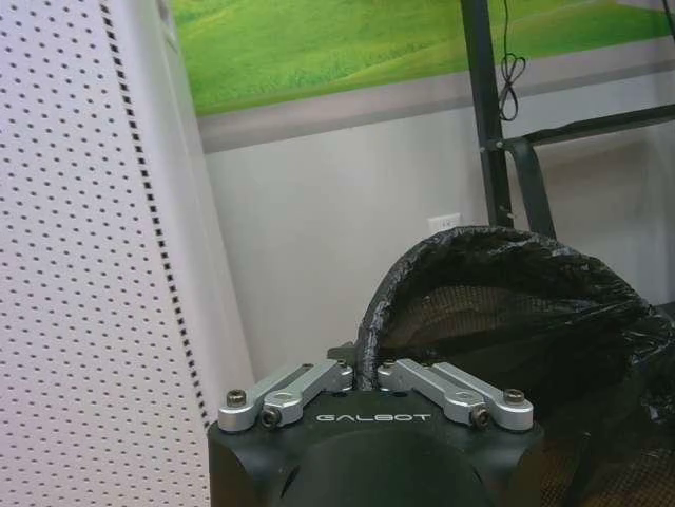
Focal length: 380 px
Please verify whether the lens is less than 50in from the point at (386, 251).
Yes.
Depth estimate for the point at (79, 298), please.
389mm.
